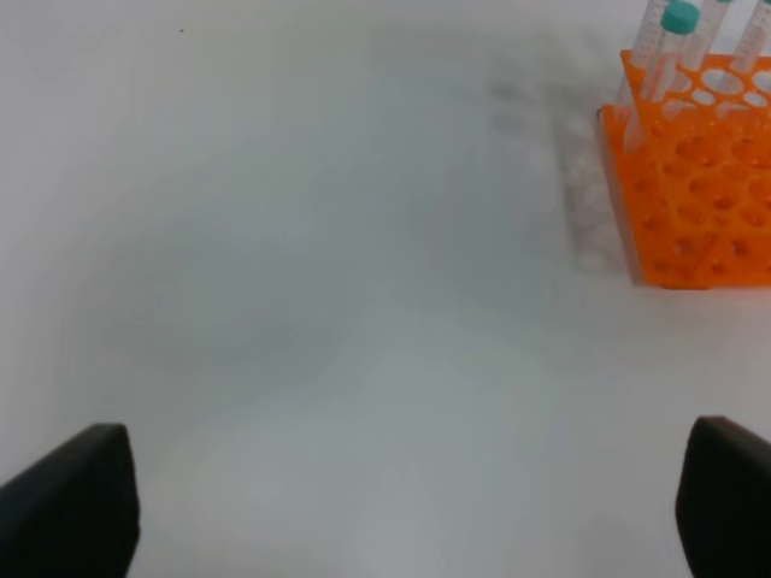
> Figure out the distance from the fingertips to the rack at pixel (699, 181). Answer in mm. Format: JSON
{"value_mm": 394}
